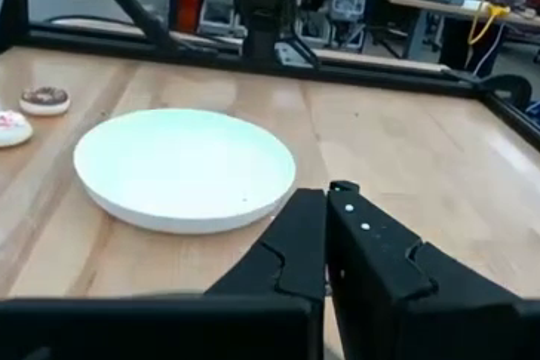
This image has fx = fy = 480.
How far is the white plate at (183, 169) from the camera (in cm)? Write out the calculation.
True size: about 18.5 cm
Opposite edges: (77, 171), (294, 171)
Apparent size = 294 - 77 = 217 px
Distance = focal length * true size / apparent size = 480 * 18.5 / 217 = 40.9 cm
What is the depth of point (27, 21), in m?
0.664
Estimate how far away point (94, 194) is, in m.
0.357
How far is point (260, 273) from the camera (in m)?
0.063
